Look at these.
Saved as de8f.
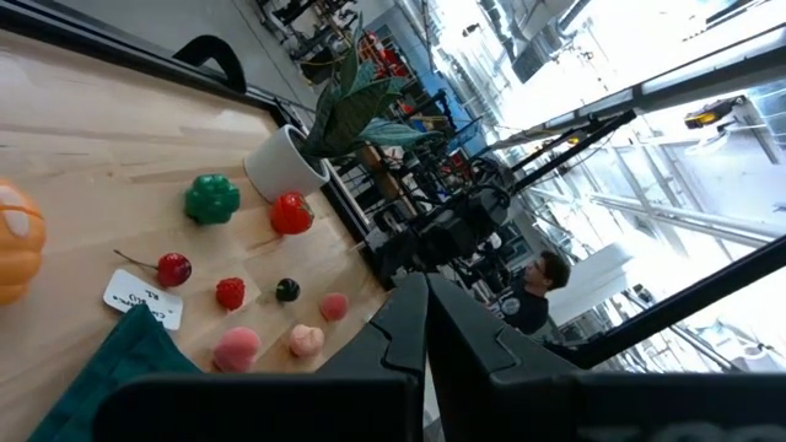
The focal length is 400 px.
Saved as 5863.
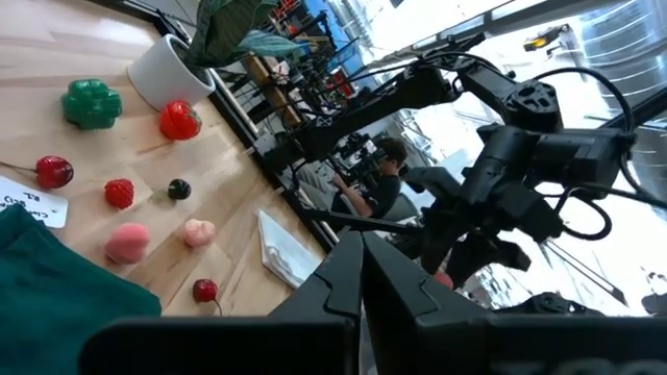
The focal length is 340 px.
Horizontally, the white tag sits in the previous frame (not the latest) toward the left.
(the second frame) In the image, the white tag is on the left.
